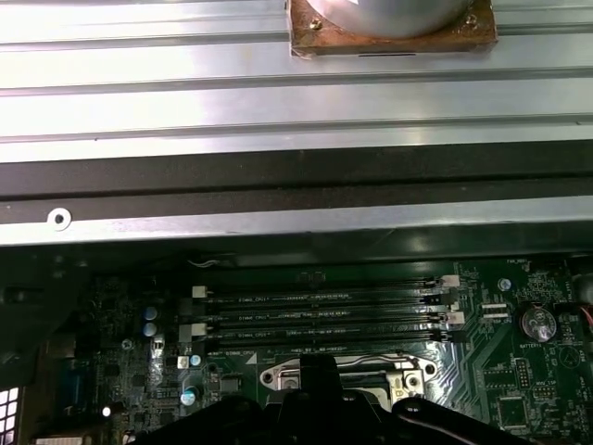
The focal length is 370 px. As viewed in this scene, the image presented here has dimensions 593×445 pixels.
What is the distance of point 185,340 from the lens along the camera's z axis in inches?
8.29

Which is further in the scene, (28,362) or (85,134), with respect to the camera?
(85,134)

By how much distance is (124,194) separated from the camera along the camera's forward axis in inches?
3.16

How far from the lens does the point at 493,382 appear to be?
0.696 ft

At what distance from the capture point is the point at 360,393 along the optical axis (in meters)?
0.111

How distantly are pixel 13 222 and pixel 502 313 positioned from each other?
241mm

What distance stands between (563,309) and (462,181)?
0.199 meters

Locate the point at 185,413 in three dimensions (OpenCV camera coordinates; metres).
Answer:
(-0.063, 0.105, 0.206)

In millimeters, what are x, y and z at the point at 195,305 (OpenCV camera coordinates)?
(-58, 45, 212)

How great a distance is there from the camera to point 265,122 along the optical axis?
272mm

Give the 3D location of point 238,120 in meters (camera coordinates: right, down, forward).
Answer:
(-0.043, -0.079, 0.272)

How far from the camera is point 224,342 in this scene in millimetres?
214

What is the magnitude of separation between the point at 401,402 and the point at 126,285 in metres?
0.178

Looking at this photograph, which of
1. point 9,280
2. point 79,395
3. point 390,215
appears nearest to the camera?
point 390,215

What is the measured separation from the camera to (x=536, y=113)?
0.275 m

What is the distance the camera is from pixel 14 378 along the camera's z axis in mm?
172

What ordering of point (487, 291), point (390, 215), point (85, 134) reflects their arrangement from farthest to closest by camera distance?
point (85, 134) > point (487, 291) > point (390, 215)

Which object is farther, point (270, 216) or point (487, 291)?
point (487, 291)

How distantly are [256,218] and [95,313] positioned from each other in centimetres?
18.8

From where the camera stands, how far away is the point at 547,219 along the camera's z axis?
79 millimetres

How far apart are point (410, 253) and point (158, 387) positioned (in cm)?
16.4

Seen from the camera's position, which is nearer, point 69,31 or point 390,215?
point 390,215

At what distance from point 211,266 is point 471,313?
159 millimetres
